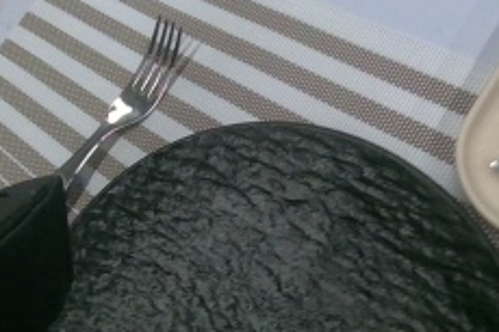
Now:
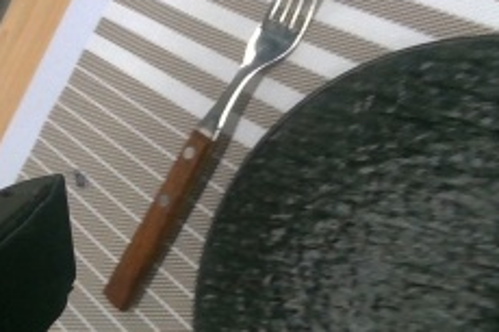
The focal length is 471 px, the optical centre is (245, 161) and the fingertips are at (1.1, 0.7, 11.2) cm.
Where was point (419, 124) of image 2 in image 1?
[231, 190]
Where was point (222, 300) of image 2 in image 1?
out of view
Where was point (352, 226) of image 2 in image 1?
[170, 276]
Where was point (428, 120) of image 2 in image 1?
[238, 187]
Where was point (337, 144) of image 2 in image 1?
[164, 201]
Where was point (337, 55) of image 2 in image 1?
[181, 124]
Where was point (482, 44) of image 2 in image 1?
[281, 129]
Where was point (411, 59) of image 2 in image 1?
[228, 135]
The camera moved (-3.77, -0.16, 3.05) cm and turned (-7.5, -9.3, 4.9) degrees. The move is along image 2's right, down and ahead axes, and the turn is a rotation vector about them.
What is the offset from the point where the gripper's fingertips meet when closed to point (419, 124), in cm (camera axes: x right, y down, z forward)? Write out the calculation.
Same point in image 1: (231, 190)
Lens distortion: small
Without the rotation = (231, 190) rotated by (7.5, 9.3, -4.9) degrees = (308, 126)
Parallax in x = 308 - 419 = -111 px
Pixels from centre = 308 - 245 = 63 px
Depth = (focal length × move right - pixels from centre × move ahead) / parallax = (471 × (-3.77) - 63 × 3.05) / (-111) = (-1775.67 - 192.15) / (-111) = -1967.82 / (-111) = 17.7 cm
Right of the camera = (x - centre x) × depth / focal length = (419 - 245) × 17.7 / 471 = 6.5 cm
Down from the camera = (y - centre y) × depth / focal length = (124 - 161) × 17.7 / 471 = -1.4 cm
From the fingertips = (right, down, depth) - fingertips = (6.5, -1.4, 17.7) - (1.1, 0.7, 11.2) = (5.4, -2.1, 6.5) cm
Between the fingers? no
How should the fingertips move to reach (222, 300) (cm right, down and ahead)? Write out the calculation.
Same point in image 1: out of view, so can't triangulate
Depth ≈ 19.4 cm
Right of the camera = (x - centre x) × depth / focal length = (222 - 245) × 19.4 / 471 = -0.9 cm
Down from the camera = (y - centre y) × depth / focal length = (300 - 161) × 19.4 / 471 = 5.7 cm
From the fingertips = (right, down, depth) - fingertips = (-0.9, 5.7, 19.4) - (1.1, 0.7, 11.2) = (-2.0, 5.0, 8.2) cm
Between the fingers? no
